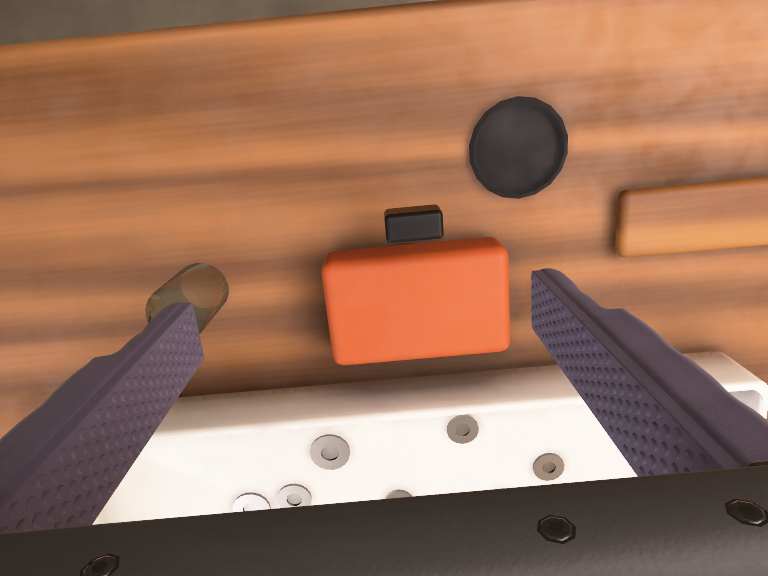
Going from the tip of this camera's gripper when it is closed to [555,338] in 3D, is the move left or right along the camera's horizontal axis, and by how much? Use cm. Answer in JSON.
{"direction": "right", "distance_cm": 6.5}

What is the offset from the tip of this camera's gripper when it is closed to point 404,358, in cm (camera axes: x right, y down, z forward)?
(2.2, 4.0, 18.0)

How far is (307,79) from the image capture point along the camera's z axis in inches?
14.30

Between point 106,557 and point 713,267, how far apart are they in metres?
0.446

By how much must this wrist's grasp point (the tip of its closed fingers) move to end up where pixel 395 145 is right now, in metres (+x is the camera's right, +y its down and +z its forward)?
(0.016, -0.111, 0.170)

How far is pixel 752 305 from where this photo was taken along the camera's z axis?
1.370 feet

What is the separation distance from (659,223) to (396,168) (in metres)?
0.192

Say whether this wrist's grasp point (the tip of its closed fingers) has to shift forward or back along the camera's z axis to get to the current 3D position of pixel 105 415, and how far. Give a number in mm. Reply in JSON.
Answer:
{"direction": "back", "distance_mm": 70}

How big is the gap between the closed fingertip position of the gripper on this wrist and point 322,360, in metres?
0.231

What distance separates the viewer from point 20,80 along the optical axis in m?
0.362

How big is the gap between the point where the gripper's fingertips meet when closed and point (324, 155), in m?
0.204

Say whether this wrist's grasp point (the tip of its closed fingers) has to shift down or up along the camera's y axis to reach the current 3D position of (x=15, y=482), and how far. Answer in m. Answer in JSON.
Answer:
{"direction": "down", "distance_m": 0.028}

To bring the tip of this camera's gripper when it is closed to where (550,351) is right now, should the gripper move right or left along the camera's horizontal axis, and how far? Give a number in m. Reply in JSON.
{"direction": "right", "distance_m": 0.065}

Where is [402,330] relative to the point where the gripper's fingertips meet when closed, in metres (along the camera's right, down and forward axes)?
(0.021, 0.020, 0.171)

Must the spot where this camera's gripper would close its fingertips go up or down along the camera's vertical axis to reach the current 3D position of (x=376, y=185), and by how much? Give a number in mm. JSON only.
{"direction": "up", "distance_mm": 84}

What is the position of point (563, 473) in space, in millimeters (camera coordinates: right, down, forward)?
(154, 159, 459)

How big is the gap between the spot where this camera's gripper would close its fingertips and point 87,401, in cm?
10.0

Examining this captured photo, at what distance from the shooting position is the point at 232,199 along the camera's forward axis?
0.389 m

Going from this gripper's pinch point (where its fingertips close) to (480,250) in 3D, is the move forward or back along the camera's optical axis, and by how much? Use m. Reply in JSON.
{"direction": "forward", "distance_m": 0.156}

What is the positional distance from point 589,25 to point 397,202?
172 mm
